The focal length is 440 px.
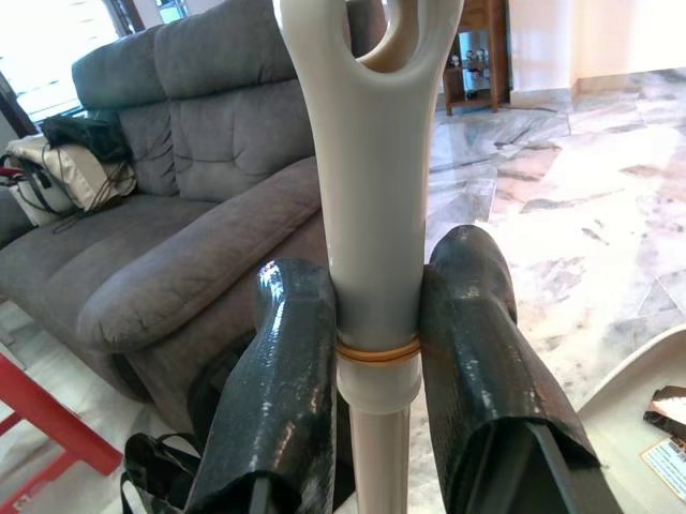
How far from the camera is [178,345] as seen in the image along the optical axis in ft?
2.63

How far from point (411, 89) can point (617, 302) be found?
1.26 m

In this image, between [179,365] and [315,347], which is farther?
[179,365]

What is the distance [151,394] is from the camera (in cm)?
92.3

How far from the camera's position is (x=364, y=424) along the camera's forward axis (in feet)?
0.38

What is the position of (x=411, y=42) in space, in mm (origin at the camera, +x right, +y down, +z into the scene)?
(11, -36, 74)

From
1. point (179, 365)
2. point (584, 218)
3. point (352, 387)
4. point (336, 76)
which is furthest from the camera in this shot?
point (584, 218)

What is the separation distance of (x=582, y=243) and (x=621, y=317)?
34.0 centimetres

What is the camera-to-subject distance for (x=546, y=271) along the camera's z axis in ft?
4.25

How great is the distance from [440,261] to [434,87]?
3.8 cm

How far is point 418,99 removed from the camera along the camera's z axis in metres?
0.07

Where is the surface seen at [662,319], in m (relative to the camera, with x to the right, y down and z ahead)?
(0.750, 0.154, 1.035)

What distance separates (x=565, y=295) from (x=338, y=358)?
4.082 feet

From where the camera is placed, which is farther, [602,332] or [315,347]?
[602,332]

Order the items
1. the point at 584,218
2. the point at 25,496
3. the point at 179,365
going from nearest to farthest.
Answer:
the point at 179,365 → the point at 25,496 → the point at 584,218

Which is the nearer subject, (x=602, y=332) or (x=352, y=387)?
(x=352, y=387)

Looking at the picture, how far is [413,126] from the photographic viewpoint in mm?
72

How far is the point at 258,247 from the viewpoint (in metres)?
0.86

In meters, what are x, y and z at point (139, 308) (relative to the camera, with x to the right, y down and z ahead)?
(-0.363, 0.096, 0.769)

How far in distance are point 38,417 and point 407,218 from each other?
126.7 centimetres

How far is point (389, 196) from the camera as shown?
0.08 meters

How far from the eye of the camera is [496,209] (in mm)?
1665
